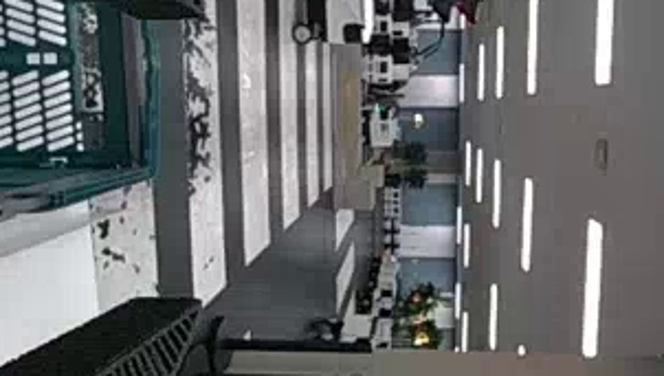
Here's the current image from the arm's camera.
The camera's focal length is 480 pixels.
In the comparison between pixel [225, 256] and pixel [359, 278], the closer to the camera is pixel [225, 256].
In the comparison between pixel [42, 311] and pixel [262, 368], the closer to the camera is pixel [42, 311].
In the comparison between pixel [487, 128] and pixel [508, 324], the closer to the camera is pixel [508, 324].
The distance between the lens and pixel [618, 293] is 3.47 m.
